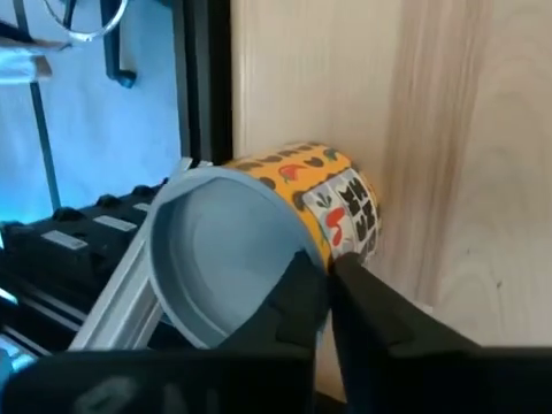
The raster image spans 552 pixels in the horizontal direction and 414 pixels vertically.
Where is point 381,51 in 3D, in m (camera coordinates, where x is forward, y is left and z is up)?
(0.113, -0.033, 0.048)

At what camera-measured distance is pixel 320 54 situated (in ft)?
0.405

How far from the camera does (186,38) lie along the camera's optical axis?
0.147 m

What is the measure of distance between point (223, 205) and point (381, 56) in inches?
2.63

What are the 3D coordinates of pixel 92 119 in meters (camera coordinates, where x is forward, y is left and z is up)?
(1.148, 0.556, 0.267)

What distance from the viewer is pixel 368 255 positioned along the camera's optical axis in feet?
0.396

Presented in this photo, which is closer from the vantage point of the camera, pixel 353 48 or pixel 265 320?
pixel 265 320

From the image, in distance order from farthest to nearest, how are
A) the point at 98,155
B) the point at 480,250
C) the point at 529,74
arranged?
the point at 98,155
the point at 480,250
the point at 529,74

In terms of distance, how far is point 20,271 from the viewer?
0.899 feet

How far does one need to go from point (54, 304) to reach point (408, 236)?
0.775 ft

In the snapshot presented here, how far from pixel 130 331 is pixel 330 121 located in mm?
130

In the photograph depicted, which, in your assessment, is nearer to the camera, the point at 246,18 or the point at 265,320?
the point at 265,320

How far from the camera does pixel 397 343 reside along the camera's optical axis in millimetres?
61

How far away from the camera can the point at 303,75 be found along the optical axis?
129 millimetres

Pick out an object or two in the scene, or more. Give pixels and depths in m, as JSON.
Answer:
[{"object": "orange-labelled can", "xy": [273, 242], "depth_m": 0.105}]

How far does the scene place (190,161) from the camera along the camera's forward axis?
16.7 centimetres

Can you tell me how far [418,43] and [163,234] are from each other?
9.6cm

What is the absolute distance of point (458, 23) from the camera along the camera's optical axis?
100 millimetres
